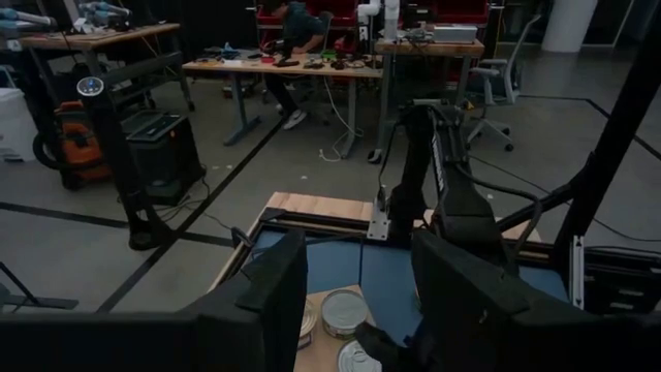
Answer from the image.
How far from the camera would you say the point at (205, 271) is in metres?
roughly 1.97 m
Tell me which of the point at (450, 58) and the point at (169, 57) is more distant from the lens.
the point at (169, 57)
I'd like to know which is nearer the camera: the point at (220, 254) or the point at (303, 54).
the point at (220, 254)
